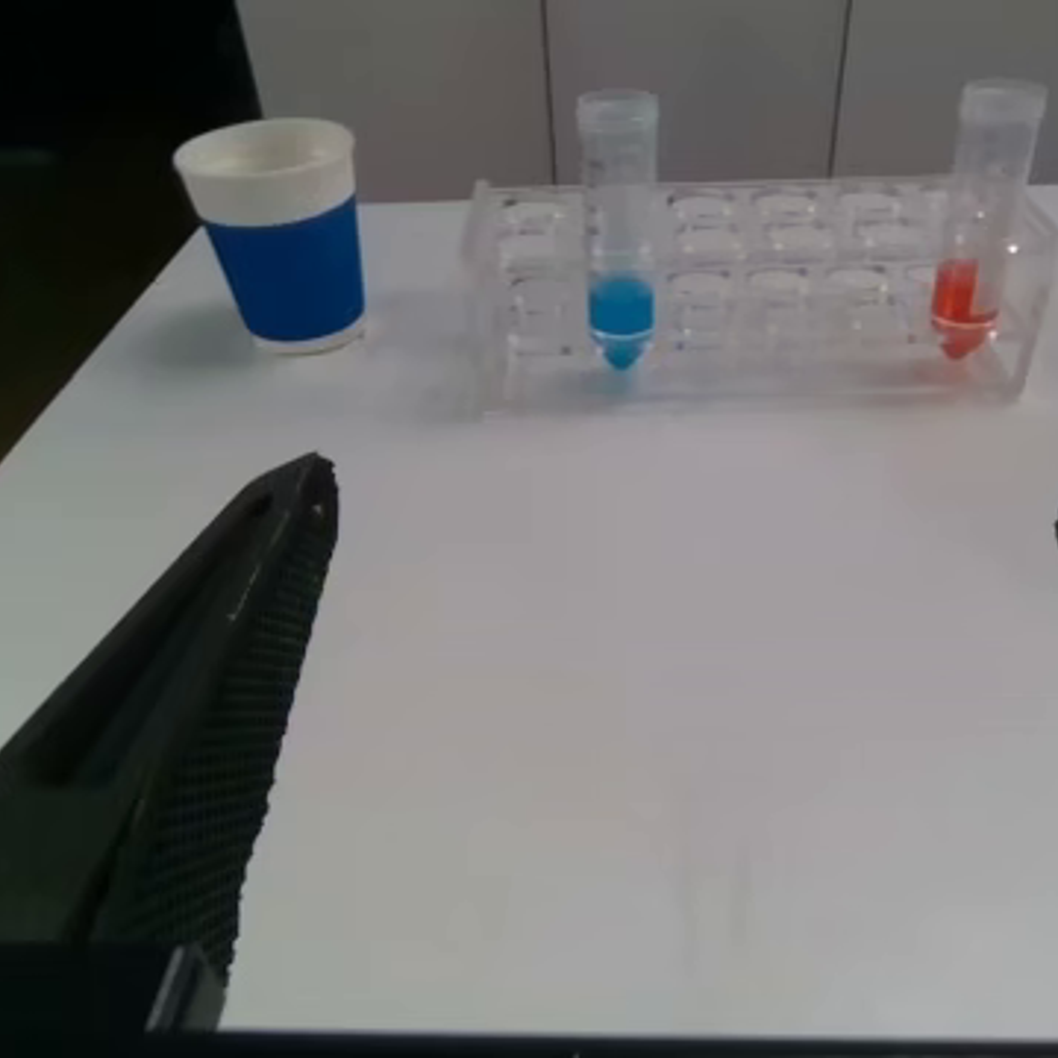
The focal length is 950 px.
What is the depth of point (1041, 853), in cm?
25.0
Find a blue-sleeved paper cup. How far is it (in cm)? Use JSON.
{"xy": [283, 210], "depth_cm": 41.1}
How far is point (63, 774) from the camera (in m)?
0.07
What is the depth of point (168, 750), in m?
0.08
